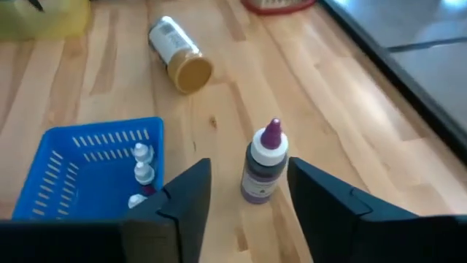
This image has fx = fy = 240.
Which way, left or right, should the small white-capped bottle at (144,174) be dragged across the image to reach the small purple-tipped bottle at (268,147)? Right.
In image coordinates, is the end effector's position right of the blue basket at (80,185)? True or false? True.
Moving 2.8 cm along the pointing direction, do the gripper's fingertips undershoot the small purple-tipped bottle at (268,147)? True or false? True.
